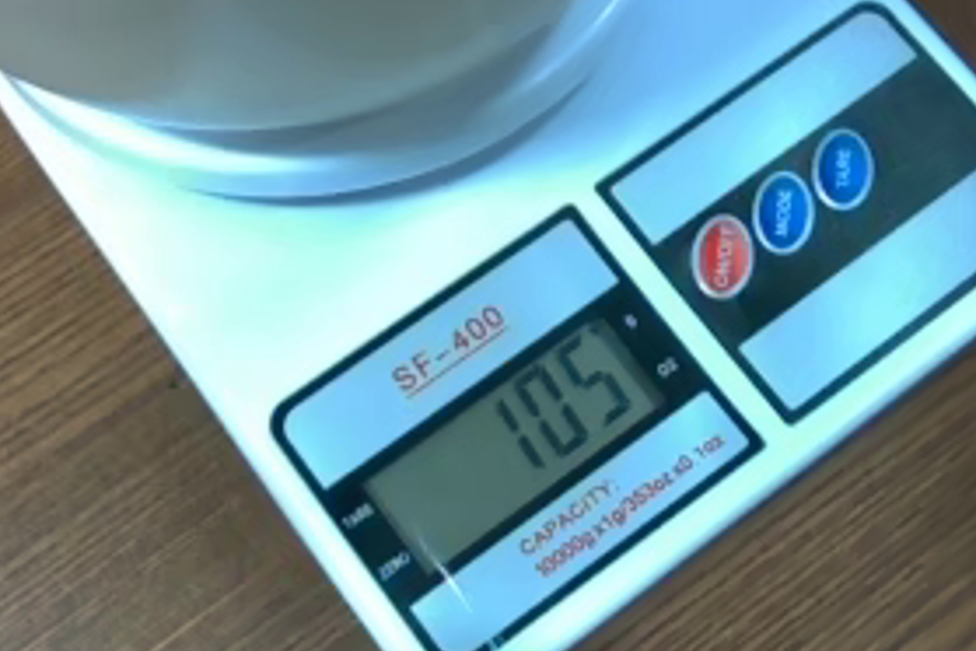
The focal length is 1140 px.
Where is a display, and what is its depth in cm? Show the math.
Position in the image: (568, 400)
Edge pixels: (396, 526), (628, 357)
Apparent size = sqrt((628 - 396)^2 + (526 - 357)^2) = 287 px
Physical size: about 5.0 cm
Depth = focal length * physical size / apparent size = 1140 * 5.0 / 287 = 19.9 cm
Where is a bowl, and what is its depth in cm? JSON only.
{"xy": [295, 29], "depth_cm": 14.5}
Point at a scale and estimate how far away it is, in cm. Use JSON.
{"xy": [536, 302], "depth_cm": 20.2}
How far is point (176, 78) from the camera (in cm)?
15.7
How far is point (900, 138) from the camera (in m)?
0.209
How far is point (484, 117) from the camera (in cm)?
20.0
